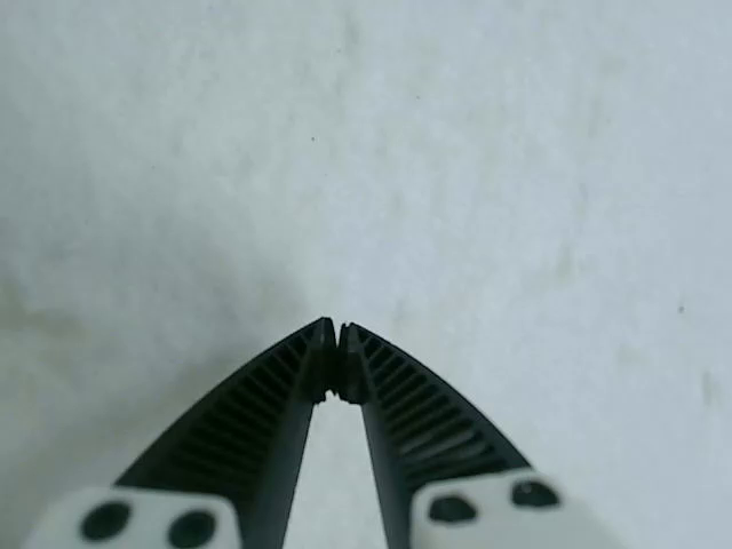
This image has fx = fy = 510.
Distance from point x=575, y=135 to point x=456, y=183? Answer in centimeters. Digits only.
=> 5.7
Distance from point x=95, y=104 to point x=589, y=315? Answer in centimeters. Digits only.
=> 18.4
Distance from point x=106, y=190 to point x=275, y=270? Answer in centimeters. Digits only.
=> 4.9
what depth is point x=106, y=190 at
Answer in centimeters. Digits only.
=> 13.8
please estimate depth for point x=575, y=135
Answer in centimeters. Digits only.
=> 19.8
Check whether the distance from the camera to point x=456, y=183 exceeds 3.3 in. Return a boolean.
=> True
